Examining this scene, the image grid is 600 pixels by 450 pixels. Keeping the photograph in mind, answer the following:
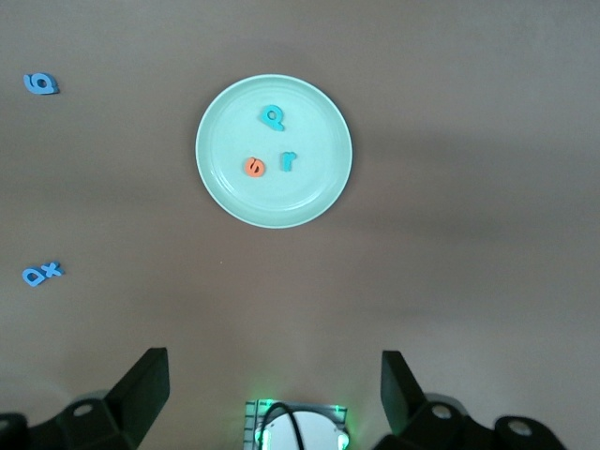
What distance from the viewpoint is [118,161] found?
1.612 ft

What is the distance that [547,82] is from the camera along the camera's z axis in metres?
0.446

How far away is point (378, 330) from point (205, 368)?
31.8 centimetres

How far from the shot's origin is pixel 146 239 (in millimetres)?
543

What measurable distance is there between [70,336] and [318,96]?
1.907 ft

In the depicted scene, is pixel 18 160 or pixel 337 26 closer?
pixel 337 26

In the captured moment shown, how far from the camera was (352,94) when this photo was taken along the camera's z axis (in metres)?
0.453

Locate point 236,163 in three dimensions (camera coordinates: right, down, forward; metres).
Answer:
(-0.088, -0.084, 0.484)

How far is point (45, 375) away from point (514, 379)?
2.849 feet

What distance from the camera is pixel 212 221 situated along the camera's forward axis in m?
0.529

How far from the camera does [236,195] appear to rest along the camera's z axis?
1.637ft

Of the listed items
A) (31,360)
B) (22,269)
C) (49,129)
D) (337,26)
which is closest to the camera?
(337,26)

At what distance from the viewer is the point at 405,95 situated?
1.487 ft

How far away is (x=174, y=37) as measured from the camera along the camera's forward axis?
0.427 meters

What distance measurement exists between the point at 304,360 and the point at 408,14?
0.549 meters

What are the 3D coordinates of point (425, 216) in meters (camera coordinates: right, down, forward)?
(0.177, -0.015, 0.523)

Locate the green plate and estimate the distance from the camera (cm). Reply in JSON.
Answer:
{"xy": [233, 127], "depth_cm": 46.4}

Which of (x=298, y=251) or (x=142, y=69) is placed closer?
(x=142, y=69)
